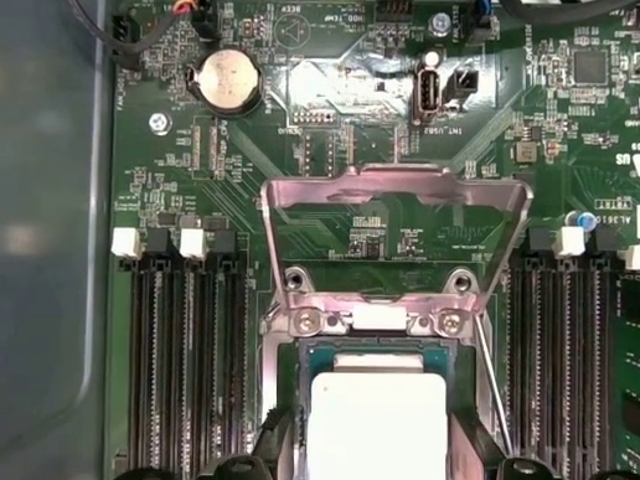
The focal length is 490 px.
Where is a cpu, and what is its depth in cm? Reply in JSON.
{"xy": [377, 440], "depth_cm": 14.7}
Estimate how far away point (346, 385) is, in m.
0.153
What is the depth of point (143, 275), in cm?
16.0
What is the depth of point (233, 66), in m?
0.162
